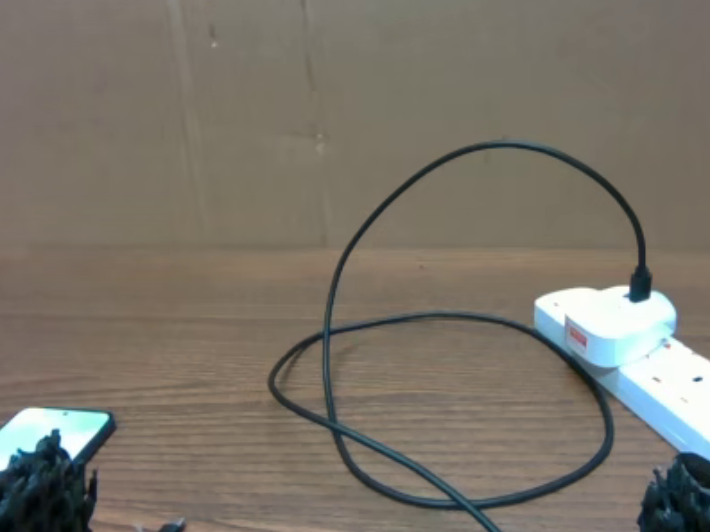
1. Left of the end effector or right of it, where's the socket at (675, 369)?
right
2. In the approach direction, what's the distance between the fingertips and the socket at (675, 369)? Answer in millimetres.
233
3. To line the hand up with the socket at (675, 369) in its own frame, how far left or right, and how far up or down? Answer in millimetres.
181 right, 137 down
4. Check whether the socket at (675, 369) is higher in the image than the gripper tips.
yes
